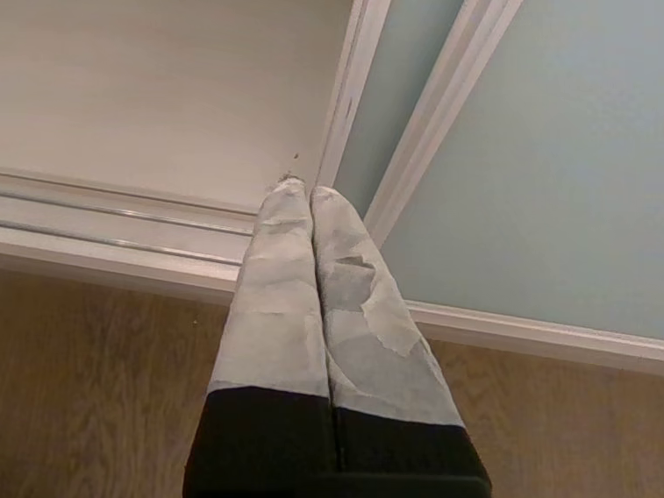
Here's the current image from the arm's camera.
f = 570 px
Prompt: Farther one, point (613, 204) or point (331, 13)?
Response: Point (331, 13)

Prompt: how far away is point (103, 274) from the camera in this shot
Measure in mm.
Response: 685 millimeters

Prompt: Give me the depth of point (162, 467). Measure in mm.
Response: 631 millimeters

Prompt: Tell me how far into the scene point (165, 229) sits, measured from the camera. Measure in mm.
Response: 673 millimeters

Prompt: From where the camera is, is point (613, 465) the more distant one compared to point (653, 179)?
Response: Yep

